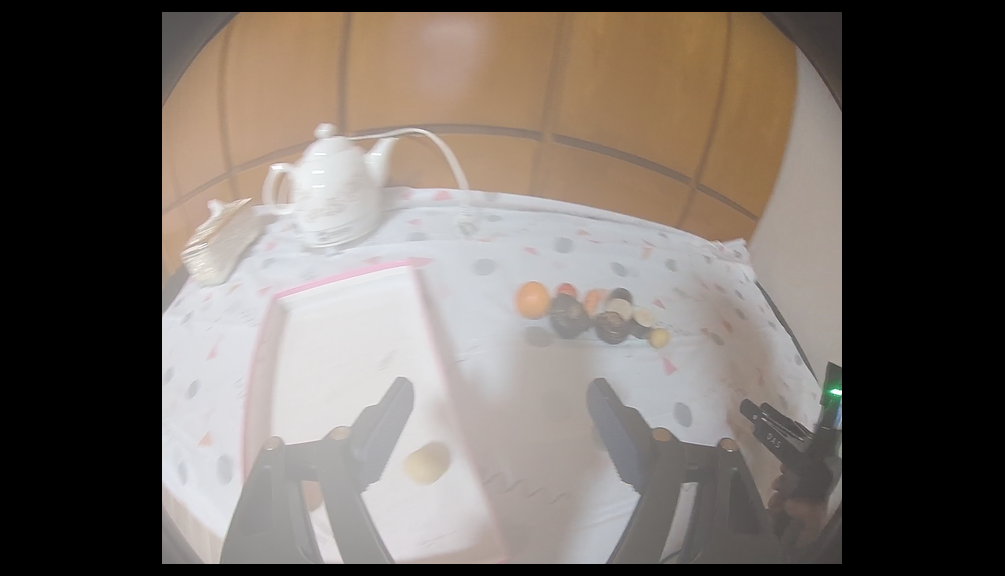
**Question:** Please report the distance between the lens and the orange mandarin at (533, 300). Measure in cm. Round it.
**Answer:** 26 centimeters

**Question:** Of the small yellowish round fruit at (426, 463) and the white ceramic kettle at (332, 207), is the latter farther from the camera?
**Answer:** Yes

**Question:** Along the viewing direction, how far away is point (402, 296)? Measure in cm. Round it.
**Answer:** 28 centimeters

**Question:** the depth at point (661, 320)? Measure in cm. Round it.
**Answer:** 31 centimeters

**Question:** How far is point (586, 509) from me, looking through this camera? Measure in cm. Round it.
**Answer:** 14 centimeters

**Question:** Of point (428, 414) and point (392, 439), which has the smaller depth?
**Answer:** Point (392, 439)

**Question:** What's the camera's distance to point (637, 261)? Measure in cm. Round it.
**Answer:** 40 centimeters

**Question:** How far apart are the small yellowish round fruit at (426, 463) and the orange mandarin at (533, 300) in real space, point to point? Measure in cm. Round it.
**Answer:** 18 centimeters

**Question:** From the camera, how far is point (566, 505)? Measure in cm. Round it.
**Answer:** 15 centimeters

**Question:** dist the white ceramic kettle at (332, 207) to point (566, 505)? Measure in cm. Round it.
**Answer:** 42 centimeters

